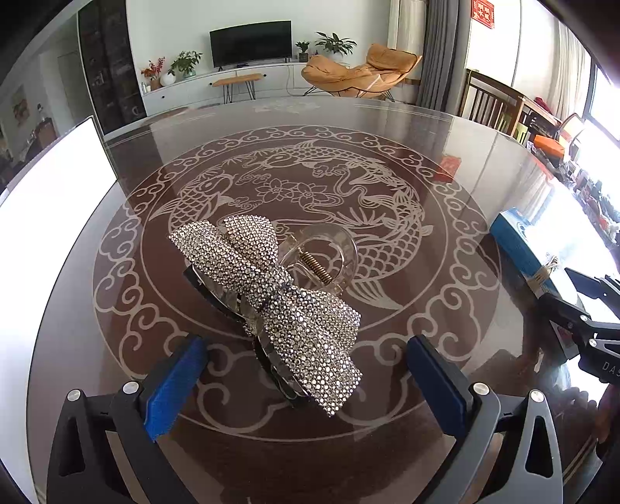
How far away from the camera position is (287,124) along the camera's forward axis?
1.076ft

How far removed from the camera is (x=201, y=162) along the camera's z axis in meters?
0.263

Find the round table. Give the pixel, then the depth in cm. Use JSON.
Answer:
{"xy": [446, 136], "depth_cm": 33.8}

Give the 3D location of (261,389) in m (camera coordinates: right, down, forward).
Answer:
(-0.022, 0.065, 0.117)

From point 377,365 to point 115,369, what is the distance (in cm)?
17.1

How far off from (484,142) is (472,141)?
0.058 meters

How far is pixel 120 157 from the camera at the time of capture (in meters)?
0.323

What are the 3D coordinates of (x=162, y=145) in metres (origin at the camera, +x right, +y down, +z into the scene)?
(-0.243, -0.215, 0.320)

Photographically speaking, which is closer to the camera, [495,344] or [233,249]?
[233,249]

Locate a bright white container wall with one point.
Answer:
(50, 202)

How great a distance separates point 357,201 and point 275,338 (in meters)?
0.164

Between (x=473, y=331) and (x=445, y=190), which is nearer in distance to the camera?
(x=473, y=331)

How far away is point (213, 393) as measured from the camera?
0.114m

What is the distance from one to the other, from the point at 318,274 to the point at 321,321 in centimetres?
3.8

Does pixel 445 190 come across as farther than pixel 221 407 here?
Yes

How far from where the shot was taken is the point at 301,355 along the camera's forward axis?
80 mm

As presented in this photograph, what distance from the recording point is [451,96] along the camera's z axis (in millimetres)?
1778

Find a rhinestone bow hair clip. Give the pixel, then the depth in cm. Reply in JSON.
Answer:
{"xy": [271, 295], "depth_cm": 8.3}

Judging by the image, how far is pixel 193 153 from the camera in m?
0.281

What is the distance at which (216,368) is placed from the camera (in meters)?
0.123
